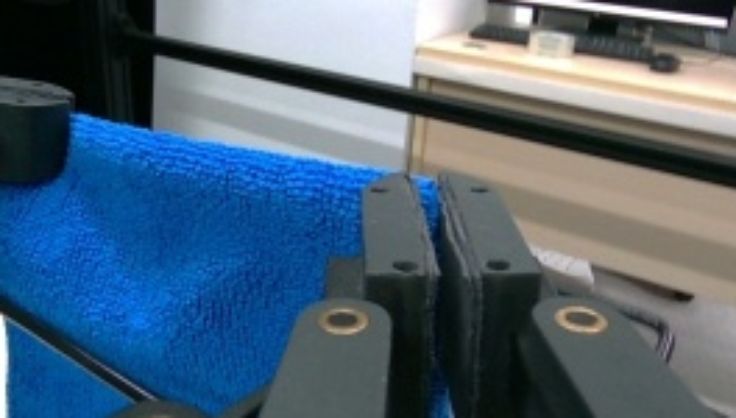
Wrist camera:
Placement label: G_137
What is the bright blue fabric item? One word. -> Towel
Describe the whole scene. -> A blue textured towel is stretched out in the foreground, with dark gray gripper jaws at its right corner and another dark gray piece at its left. Thin black bars run across the view. Behind them are a pale wall and a light wood desk holding a keyboard, a mouse and part of a monitor.
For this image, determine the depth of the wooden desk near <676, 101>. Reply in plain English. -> Roughly 112.7 cm from the viewpoint.
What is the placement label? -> G_137
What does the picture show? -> A dark gray robot gripper is at the corner of a blue towel beside black bars, with a desk in the background.
